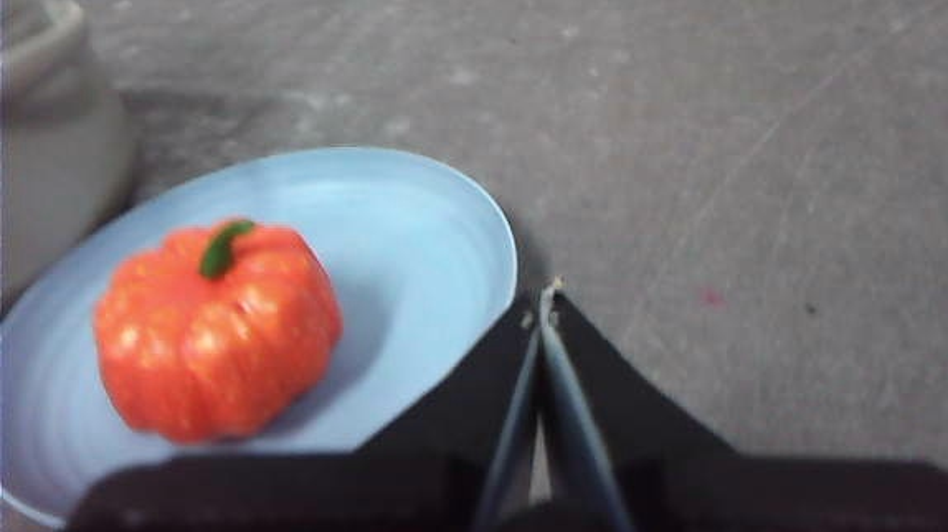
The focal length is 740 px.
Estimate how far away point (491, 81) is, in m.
0.471
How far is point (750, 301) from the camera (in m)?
0.296
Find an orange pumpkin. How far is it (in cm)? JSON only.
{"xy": [218, 324], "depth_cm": 23.7}
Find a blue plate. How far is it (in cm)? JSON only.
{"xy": [413, 242], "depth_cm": 34.3}
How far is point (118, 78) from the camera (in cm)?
53.5
